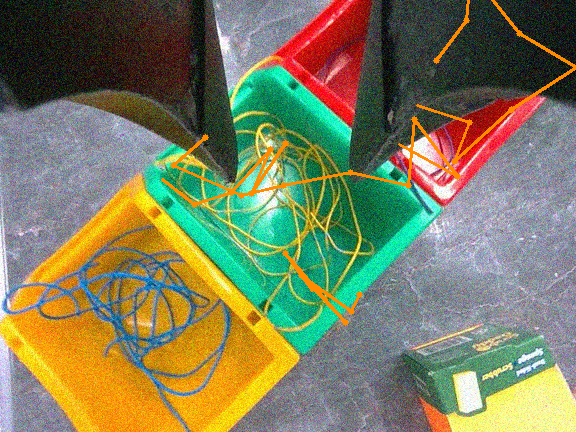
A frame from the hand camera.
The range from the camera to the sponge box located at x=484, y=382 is 8 inches.
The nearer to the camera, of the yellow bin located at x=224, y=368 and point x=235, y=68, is the yellow bin located at x=224, y=368.
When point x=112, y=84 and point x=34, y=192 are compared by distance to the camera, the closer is point x=112, y=84.
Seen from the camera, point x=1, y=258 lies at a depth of 12 inches.
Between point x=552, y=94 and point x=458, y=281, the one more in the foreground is point x=552, y=94.
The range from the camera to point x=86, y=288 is 10 inches.
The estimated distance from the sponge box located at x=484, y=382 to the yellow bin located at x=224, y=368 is 7 inches.
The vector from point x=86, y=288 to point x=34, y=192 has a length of 5 inches.
